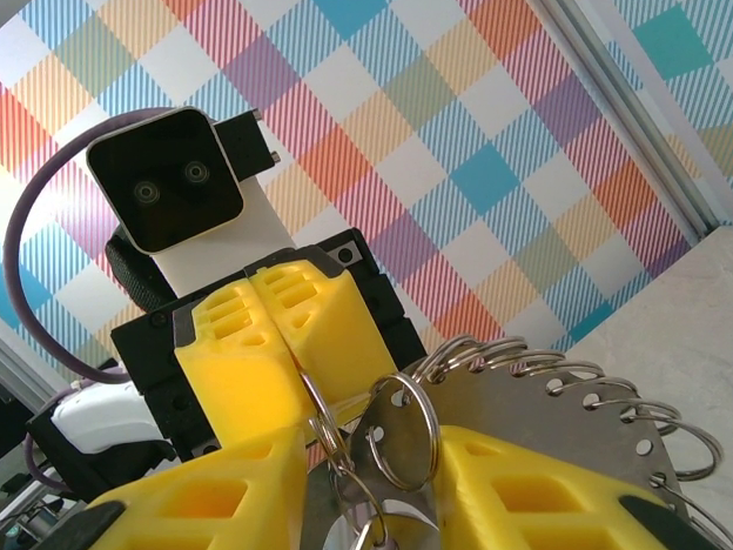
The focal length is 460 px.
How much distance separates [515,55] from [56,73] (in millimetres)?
702

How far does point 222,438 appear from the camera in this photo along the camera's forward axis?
4.29 inches

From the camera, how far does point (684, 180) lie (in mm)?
765

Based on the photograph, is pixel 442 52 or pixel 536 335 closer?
pixel 442 52

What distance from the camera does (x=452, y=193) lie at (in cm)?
75.7

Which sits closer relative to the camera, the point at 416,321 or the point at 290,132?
the point at 290,132

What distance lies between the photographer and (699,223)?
787mm

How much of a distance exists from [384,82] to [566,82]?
0.298 meters

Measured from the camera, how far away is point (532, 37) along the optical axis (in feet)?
2.402

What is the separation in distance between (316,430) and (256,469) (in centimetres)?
2.6

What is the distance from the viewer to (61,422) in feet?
1.308

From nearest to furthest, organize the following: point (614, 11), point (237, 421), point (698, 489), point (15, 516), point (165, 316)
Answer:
point (237, 421) → point (165, 316) → point (698, 489) → point (614, 11) → point (15, 516)

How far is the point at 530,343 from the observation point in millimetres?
812

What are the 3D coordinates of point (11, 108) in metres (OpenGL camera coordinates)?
(-0.531, 0.248, -0.676)

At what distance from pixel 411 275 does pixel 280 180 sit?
0.263m

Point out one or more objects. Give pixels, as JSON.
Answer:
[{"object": "keyring", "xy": [590, 368]}]

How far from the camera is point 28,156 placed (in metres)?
0.689

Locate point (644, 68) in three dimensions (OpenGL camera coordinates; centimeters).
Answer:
(41.0, 30.5, -68.2)
